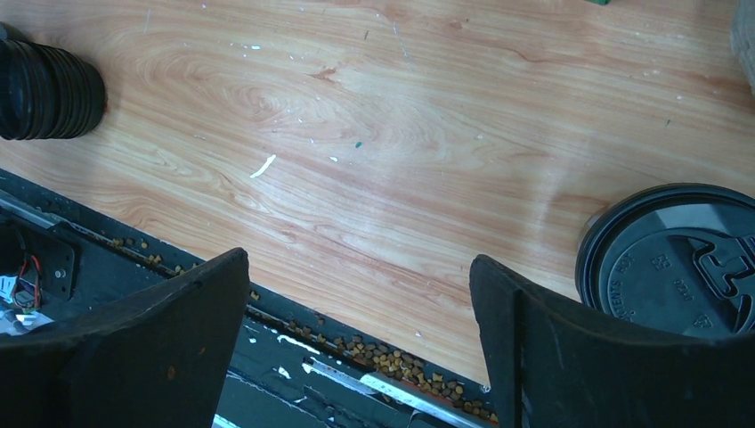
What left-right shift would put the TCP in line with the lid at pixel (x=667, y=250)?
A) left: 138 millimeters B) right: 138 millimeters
B)
